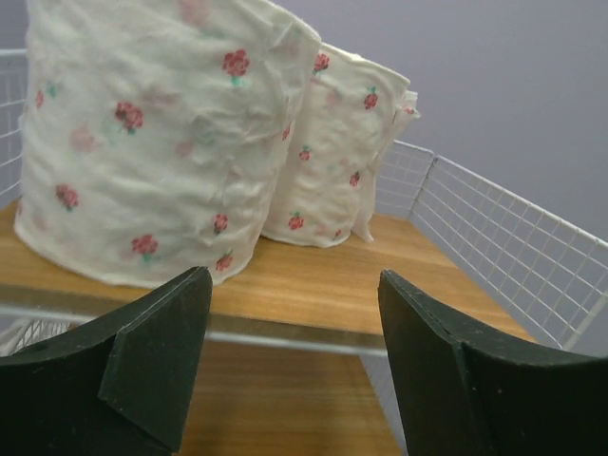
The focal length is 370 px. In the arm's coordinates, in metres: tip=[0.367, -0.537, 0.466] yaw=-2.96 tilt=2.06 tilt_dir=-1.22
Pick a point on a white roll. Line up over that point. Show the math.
White roll: pixel (165, 102)
Spot straight below the gripper: (274, 327)
Gap right in the image ≈ -0.057 m
Gap up in the image ≈ -0.008 m (measured in the arm's xy plane; from this camera angle, the point appears above the landing spot)
Image right, in the arm's axes = (cos(yaw), sin(yaw)) = (cos(-2.96), sin(-2.96)) = (-0.984, -0.181)
Image up, in the arm's axes = (-sin(yaw), cos(yaw)) = (0.181, -0.984)
Move = gap right × image right + gap up × image up = -0.057 × (-0.984, -0.181) + (-0.008) × (0.181, -0.984) = (0.055, 0.018) m
Target = tip + move = (0.367, -0.537) + (0.055, 0.018) = (0.422, -0.519) m
Distance to move = √(0.055² + 0.018²) = 0.058 m
Lined up before moving (within 0.02 m)? 0.058 ≥ 0.02, so no
